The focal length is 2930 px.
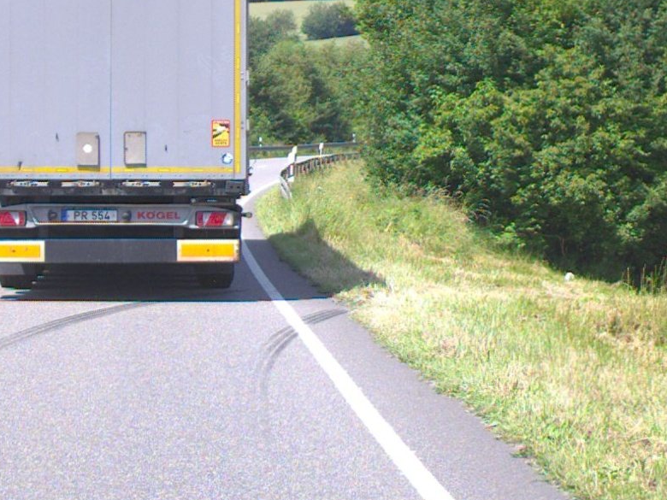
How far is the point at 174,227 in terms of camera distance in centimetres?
2867

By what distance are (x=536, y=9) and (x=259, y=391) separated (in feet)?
120

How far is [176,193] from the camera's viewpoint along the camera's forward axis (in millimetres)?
29540

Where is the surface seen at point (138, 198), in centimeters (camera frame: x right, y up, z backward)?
(-197, 51, -2958)

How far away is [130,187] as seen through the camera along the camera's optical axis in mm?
26079

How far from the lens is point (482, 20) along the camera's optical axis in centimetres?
5373

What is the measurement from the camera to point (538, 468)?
13.5m

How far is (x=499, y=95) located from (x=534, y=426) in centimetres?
3786

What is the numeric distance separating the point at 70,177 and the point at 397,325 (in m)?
4.27

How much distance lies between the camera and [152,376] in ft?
60.2

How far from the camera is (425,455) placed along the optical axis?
1401 cm

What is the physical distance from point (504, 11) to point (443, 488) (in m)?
40.6

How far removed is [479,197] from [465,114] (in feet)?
5.36

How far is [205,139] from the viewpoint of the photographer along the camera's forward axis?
26070 mm

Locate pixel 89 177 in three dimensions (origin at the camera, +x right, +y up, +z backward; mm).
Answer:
(-2169, 644, -26029)

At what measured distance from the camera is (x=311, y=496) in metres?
12.5

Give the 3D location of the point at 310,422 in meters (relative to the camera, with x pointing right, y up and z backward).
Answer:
(-0.12, -0.91, -15.51)
